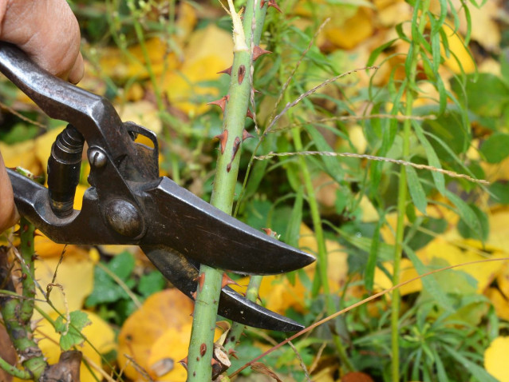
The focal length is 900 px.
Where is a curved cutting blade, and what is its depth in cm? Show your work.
Location: (212, 234)
Endpoints: (142, 200), (308, 264)
Apparent span = √((308 - 142)² + (264 - 200)²) = 178 px
Real span ≈ 6.1 cm
Distance = focal length × real span / apparent span = 900 × 6.1 / 178 = 30.8 cm
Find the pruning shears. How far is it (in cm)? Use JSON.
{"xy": [136, 199], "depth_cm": 31.6}
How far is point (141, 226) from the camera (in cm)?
31.7
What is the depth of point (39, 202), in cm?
34.1
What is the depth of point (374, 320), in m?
0.462
